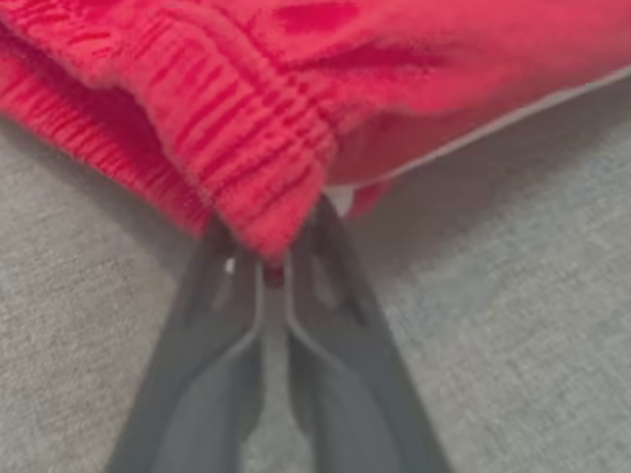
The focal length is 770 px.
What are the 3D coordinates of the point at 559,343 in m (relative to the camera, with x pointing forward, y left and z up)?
(0.157, -0.048, -0.021)

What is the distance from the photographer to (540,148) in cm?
18.4

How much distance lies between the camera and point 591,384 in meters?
0.153

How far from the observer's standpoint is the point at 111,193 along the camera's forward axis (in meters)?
0.168

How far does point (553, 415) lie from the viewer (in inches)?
5.87

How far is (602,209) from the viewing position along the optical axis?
6.92 inches

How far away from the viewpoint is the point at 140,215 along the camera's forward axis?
0.540 feet

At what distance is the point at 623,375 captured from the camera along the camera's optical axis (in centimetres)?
15.5

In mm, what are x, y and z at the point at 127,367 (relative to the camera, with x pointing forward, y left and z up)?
(145, 35, -24)

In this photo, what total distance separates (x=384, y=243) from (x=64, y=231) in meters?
0.067

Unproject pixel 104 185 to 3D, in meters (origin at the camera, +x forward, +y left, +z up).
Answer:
(0.169, 0.047, 0.011)

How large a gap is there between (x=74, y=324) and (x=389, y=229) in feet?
0.221

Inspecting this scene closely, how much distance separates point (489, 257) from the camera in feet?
0.543

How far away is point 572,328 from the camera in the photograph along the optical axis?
159 mm
